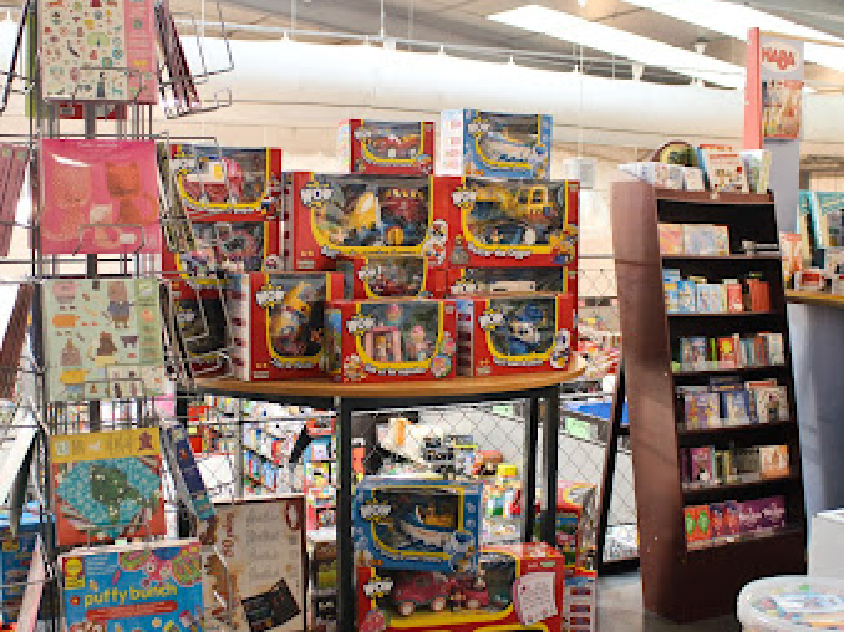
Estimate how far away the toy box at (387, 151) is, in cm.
364.6
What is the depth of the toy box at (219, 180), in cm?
353.1
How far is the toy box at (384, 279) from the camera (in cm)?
359.4
